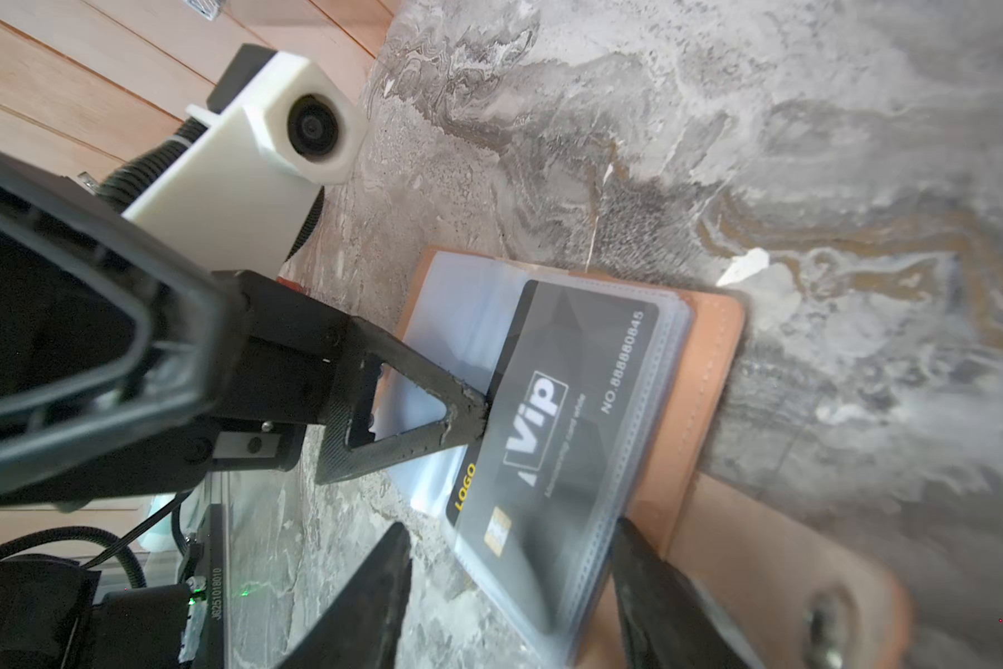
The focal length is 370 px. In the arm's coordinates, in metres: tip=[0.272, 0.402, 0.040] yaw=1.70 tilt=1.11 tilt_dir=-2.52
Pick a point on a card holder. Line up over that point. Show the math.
Card holder: at (715, 353)
Going straight down, the gripper lands at: (547, 539)
Offset right in the picture: about 0.052 m
Offset up in the picture: about 0.040 m
Picture right, in the arm's axes = (cos(yaw), sin(yaw)) = (cos(1.70), sin(1.70)) = (-0.129, 0.992)
Picture up, in the arm's axes = (-sin(yaw), cos(yaw)) = (-0.992, -0.129)
Move = offset right * picture right + offset up * picture up = 0.052 * (-0.129, 0.992) + 0.040 * (-0.992, -0.129) = (-0.046, 0.046) m
Goal = tip + move = (0.272, 0.402) + (-0.046, 0.046) = (0.226, 0.448) m
Distance to move = sqrt((-0.046)^2 + 0.046^2) = 0.065 m
Lined up before moving (within 0.02 m)? 0.065 >= 0.02, so no
